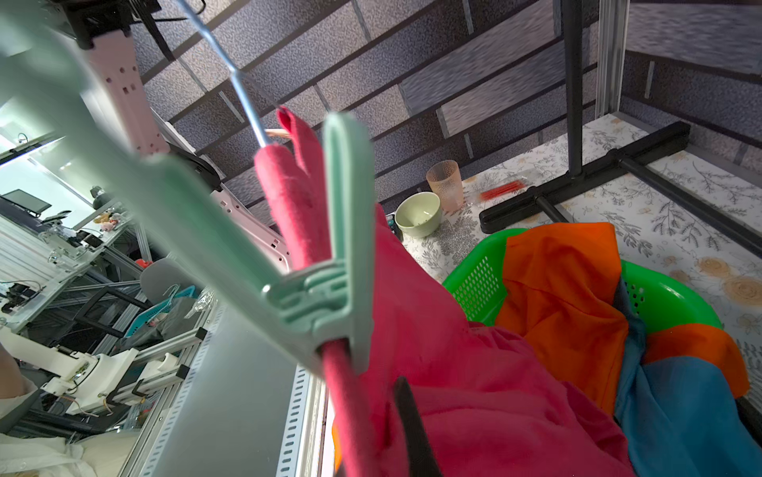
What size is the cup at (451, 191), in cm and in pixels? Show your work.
True span ~ 11.5 cm
Endpoints: (438, 163), (459, 208)
Span in pixels = sqrt((459 - 438)**2 + (208 - 163)**2) = 50 px
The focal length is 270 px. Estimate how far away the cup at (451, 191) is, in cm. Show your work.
Distance from the camera = focal length * true span / span in pixels = 270 * 11.5 / 50 = 62.1 cm
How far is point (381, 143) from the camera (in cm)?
72.1
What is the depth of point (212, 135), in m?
0.68
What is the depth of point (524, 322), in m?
0.38
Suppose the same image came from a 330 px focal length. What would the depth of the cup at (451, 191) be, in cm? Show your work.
Distance from the camera = focal length * true span / span in pixels = 330 * 11.5 / 50 = 75.9 cm
